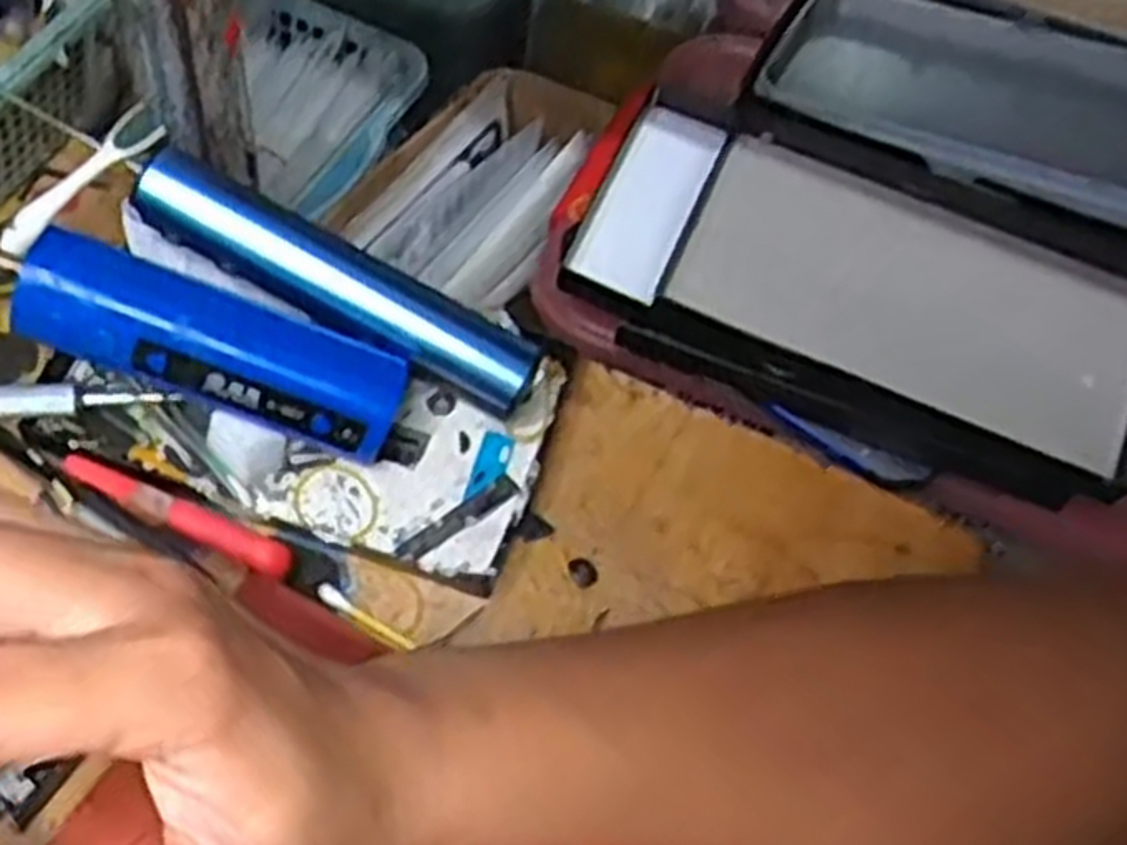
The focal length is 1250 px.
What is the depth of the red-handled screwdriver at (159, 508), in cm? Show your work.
Opposite edges: (54, 460), (294, 569)
Physical size across the view ≈ 9.1 cm
Size in the image = √((294 − 54)² + (569 − 460)²) = 264 px
Depth = focal length × physical size ÷ size in the image = 1250 × 9.1 ÷ 264 = 43.1 cm
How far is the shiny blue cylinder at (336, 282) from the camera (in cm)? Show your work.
Opposite edges: (138, 176), (532, 390)
Physical size across the view ≈ 16.1 cm
Size in the image = √((532 − 138)² + (390 − 176)²) = 448 px
Depth = focal length × physical size ÷ size in the image = 1250 × 16.1 ÷ 448 = 44.9 cm
